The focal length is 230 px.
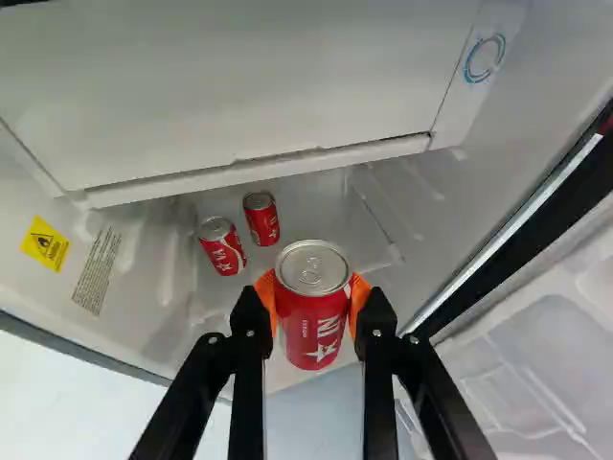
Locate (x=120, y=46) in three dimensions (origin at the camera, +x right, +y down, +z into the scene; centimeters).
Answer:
(-10.9, -10.8, 12.3)

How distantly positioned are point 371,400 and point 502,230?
0.263 meters

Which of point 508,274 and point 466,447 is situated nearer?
point 466,447

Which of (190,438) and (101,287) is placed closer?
(190,438)

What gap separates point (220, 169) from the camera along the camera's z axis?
0.654 ft

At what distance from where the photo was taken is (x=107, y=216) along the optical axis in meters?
0.225

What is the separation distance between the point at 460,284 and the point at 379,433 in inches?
12.64

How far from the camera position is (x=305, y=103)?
0.581ft

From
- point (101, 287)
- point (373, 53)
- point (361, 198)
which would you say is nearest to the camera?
point (373, 53)

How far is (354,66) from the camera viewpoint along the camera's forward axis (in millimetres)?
170

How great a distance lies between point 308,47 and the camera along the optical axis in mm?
152

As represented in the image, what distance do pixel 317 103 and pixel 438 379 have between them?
0.194 meters

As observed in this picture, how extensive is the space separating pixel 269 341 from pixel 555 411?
28.9 centimetres

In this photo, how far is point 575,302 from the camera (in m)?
0.171

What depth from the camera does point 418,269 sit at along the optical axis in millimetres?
418

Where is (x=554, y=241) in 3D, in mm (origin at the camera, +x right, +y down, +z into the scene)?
(230, 2, 215)

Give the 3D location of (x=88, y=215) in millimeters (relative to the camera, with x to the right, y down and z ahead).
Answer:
(-201, -21, 199)

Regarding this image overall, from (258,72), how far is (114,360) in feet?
0.952

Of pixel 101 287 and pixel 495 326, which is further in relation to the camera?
pixel 495 326

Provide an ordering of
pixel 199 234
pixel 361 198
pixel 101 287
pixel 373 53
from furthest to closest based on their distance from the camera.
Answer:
pixel 361 198 > pixel 199 234 > pixel 101 287 > pixel 373 53

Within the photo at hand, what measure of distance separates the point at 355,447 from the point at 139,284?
25.22 inches

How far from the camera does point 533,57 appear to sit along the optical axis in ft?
0.590

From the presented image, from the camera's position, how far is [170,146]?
0.550 ft
